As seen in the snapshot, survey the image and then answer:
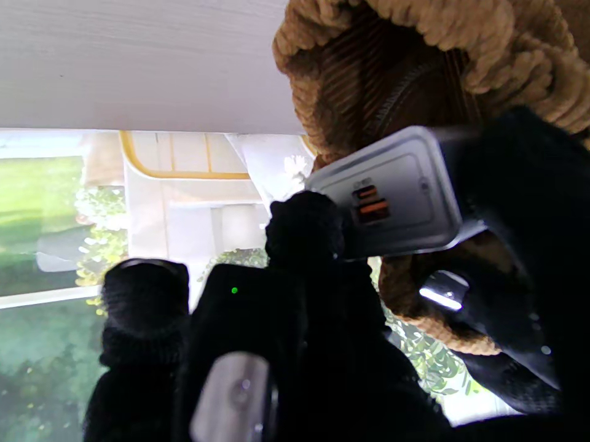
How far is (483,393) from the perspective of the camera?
0.729 metres

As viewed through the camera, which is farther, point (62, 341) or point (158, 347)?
point (62, 341)

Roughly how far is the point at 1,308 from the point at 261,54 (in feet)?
1.264

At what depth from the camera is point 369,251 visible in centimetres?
10.2

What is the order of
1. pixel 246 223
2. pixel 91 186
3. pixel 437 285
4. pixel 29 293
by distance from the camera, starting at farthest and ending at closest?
pixel 246 223 → pixel 91 186 → pixel 29 293 → pixel 437 285

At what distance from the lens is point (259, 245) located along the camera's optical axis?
507mm

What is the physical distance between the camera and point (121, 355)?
8.7cm

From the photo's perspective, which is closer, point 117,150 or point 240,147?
point 117,150

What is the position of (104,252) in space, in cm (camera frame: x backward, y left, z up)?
(-40.3, 23.7, -3.9)

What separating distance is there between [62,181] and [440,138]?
0.457m

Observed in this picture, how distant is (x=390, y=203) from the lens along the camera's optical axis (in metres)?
0.096

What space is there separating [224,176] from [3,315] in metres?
0.312

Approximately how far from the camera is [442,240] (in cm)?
8.7

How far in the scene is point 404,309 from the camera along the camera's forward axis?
13.4 centimetres

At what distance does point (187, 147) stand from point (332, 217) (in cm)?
44.2

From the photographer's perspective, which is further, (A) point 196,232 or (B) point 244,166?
(B) point 244,166

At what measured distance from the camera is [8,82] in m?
0.298

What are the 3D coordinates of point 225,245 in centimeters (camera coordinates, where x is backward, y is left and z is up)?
(-48.1, 10.1, -3.6)

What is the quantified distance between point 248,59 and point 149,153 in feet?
0.704

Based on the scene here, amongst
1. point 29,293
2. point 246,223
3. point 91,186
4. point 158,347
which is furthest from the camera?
point 246,223

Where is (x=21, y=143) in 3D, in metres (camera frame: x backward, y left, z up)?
(-0.395, 0.340, 0.096)

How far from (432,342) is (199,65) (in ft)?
2.146

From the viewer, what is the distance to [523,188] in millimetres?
71
